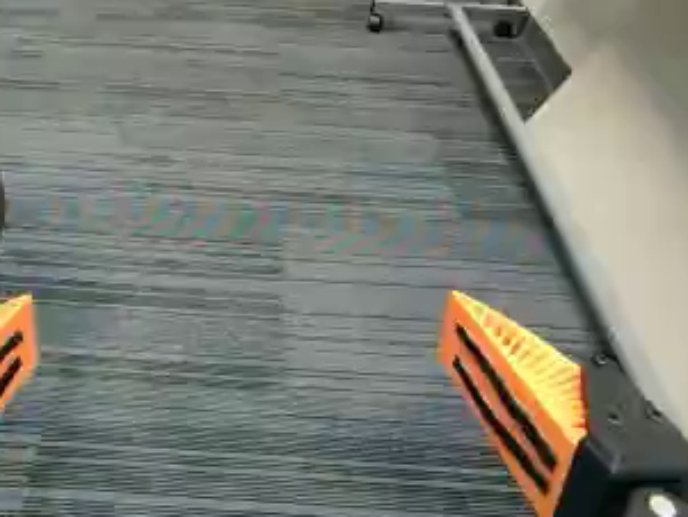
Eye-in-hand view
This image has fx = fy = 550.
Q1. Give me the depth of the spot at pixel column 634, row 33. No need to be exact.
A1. 1.34m.

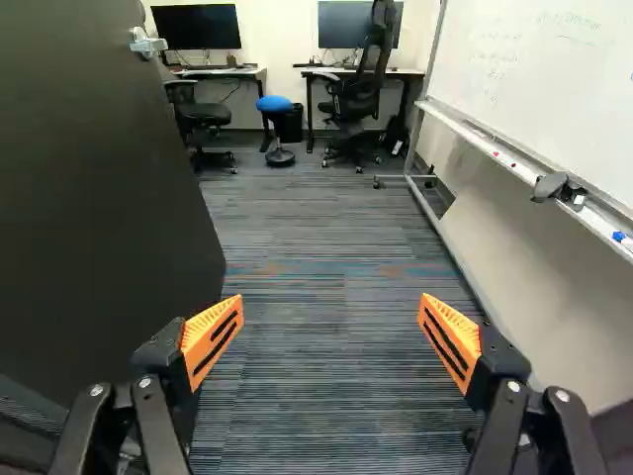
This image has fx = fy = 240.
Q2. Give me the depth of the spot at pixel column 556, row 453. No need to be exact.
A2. 0.09m.

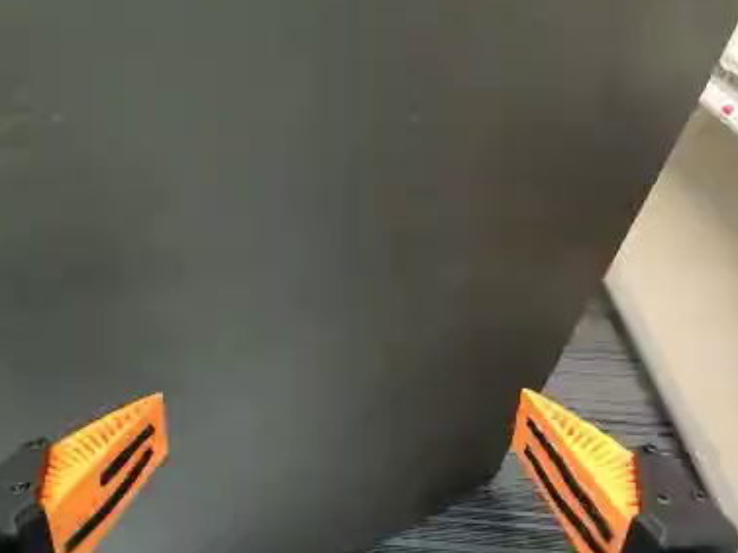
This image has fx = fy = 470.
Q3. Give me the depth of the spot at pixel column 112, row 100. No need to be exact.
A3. 0.25m.

